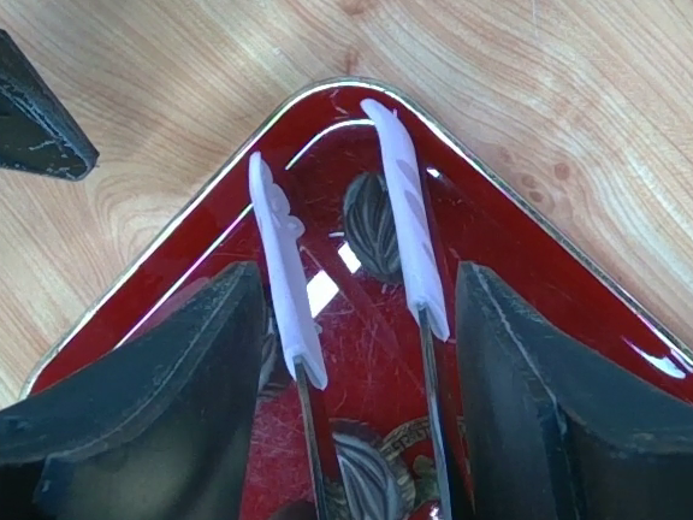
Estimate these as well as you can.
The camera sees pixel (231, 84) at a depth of 265 millimeters.
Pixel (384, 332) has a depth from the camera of 247 millimeters.
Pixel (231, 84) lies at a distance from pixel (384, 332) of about 100 millimeters.
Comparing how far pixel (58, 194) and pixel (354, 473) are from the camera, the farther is pixel (58, 194).
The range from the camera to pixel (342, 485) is 233 millimeters.
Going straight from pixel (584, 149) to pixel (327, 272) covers 90 millimeters.
